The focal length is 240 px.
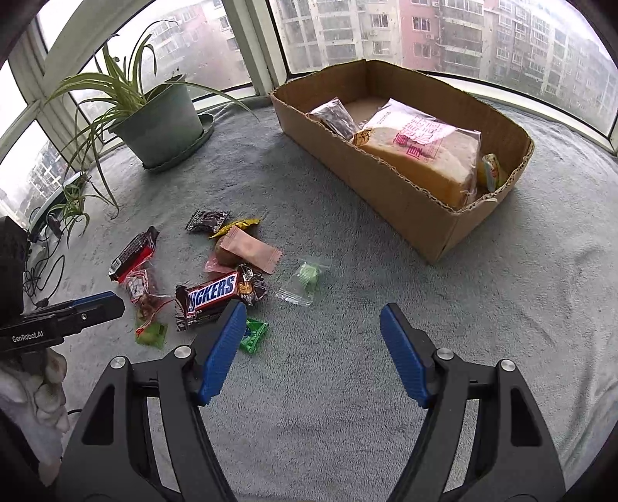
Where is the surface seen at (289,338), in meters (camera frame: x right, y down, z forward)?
(-0.014, 0.065, 0.157)

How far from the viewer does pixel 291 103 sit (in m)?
0.264

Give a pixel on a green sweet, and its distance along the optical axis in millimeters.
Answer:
[305,278], 169 millimeters

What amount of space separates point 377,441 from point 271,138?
0.332 metres

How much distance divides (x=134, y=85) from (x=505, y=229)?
49.7cm

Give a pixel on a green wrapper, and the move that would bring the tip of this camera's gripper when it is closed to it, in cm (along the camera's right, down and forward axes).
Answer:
(253, 336), offset (-4.2, 2.9, 3.0)

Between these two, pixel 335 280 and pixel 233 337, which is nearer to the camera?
pixel 233 337

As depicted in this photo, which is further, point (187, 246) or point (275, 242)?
point (187, 246)

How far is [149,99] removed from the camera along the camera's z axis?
0.961 ft

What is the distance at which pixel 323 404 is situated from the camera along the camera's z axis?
5.07 inches

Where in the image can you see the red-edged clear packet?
(139,286)

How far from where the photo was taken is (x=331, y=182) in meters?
0.224

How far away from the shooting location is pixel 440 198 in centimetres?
16.8

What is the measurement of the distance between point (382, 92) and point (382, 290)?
0.944ft

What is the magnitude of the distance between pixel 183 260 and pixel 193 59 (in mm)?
418

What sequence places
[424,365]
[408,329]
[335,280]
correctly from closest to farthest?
1. [424,365]
2. [408,329]
3. [335,280]

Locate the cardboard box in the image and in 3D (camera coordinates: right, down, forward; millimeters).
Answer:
(386, 185), at (51, -40, 151)

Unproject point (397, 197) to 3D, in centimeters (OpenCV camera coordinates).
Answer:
(5.7, -3.2, 14.9)

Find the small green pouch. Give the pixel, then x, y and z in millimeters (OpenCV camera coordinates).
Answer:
(491, 174), at (161, -63, 161)

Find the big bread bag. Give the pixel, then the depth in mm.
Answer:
[421, 151], 168 mm

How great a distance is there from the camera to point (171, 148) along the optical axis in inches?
11.62

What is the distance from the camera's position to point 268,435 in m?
0.122

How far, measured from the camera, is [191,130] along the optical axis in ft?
1.020
